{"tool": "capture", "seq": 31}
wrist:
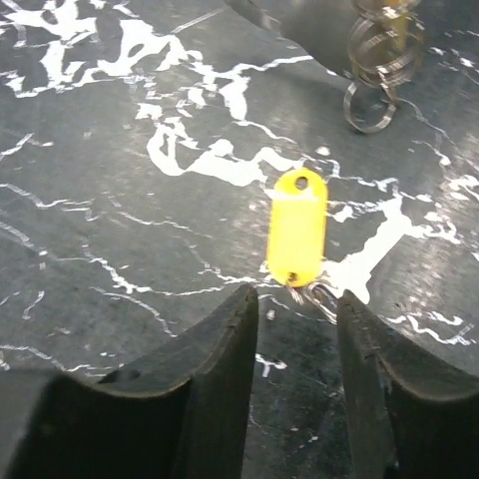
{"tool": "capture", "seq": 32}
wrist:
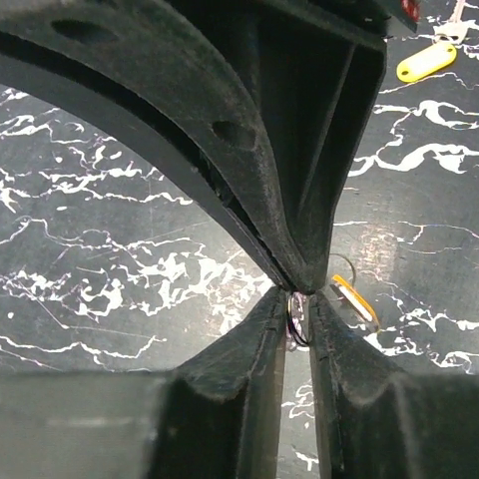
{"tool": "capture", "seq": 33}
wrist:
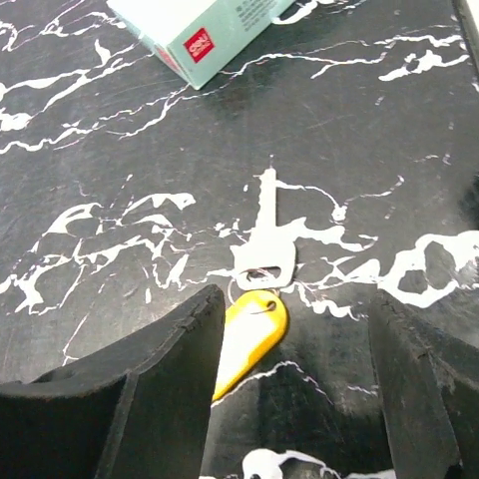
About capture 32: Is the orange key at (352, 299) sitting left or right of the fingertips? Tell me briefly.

Right!

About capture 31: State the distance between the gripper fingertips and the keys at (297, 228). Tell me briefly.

The gap is 3.8 cm.

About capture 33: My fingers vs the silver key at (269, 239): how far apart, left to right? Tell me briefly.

Looks like 1.1 cm to the left.

